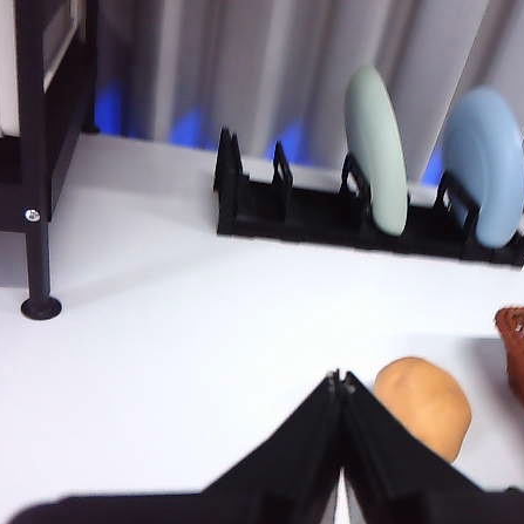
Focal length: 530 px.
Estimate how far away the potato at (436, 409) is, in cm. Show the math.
True span ≈ 7.3 cm
Opposite edges: (391, 363), (464, 437)
Apparent span = √((464 − 391)² + (437 − 363)²) = 104 px
Distance = focal length × true span ÷ apparent span = 530 × 7.3 ÷ 104 = 37.2 cm
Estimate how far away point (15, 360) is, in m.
0.38
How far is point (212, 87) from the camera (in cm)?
70.5
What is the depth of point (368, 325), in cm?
52.3
